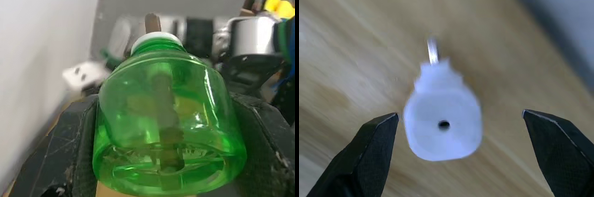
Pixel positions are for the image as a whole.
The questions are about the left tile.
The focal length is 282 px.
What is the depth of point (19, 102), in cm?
41.4
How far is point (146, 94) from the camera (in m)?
0.08
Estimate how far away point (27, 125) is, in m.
0.46
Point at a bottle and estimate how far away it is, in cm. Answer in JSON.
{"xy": [160, 122], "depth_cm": 7.3}
